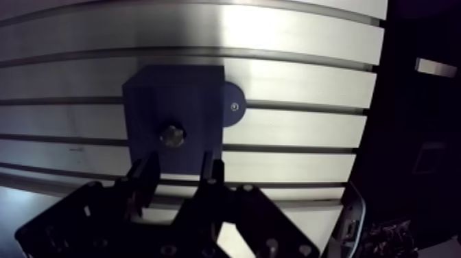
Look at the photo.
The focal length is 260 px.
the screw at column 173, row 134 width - 0.016 m
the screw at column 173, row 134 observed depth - 0.186 m
